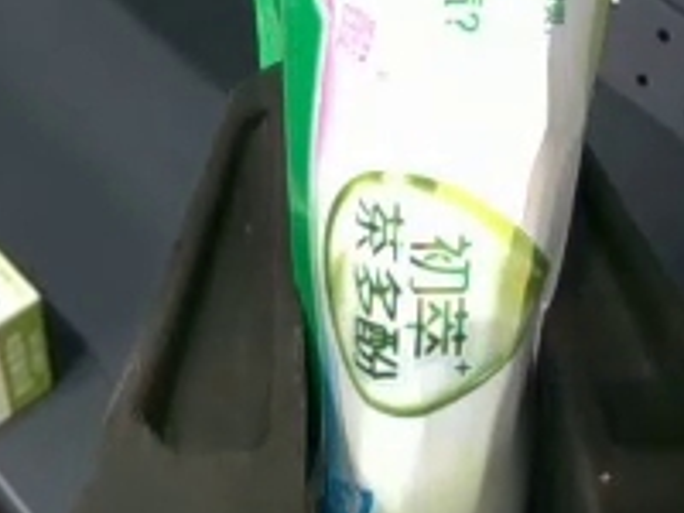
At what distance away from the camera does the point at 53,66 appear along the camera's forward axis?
39.3 cm

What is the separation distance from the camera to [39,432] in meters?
0.326

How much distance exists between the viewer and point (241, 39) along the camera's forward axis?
16.35 inches

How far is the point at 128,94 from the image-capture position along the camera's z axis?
1.286 feet

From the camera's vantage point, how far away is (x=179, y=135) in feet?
1.268

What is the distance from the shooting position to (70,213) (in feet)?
1.190

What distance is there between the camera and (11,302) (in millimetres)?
297

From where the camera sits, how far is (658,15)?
0.417 metres
